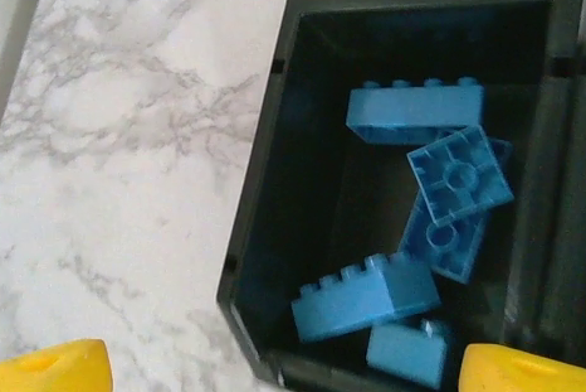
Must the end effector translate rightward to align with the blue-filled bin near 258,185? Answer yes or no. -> No
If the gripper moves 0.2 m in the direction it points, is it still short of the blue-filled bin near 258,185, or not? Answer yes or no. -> No
